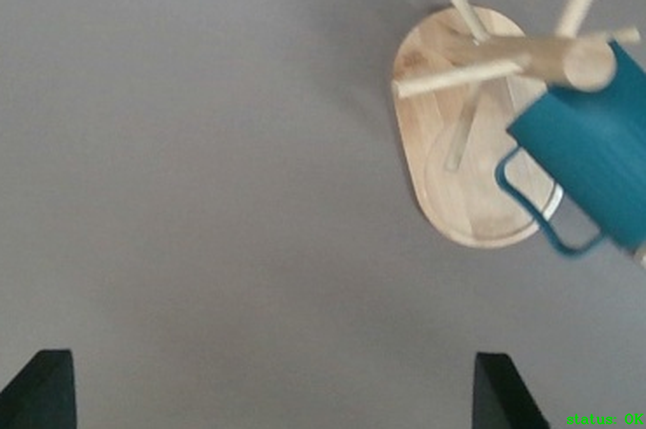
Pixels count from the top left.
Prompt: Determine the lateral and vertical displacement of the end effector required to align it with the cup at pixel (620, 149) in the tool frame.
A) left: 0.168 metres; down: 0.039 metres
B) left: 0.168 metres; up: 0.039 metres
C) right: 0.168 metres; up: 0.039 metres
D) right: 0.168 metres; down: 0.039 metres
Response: C

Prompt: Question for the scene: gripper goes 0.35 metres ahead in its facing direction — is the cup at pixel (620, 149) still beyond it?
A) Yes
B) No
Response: B

